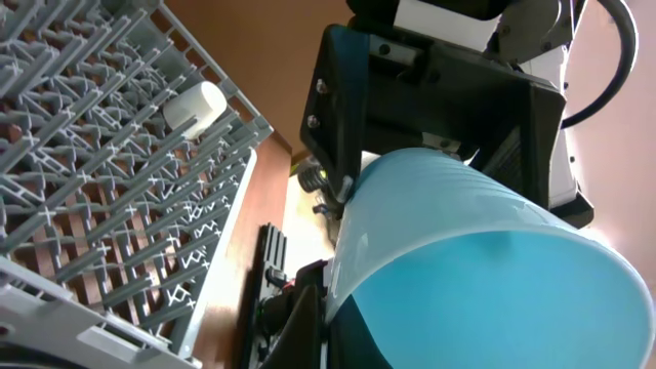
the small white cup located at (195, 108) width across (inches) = 2.7
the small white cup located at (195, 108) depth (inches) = 21.1
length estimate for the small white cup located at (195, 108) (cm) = 10.6
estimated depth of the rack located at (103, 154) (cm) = 41.0
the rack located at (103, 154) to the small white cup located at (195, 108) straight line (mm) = 165
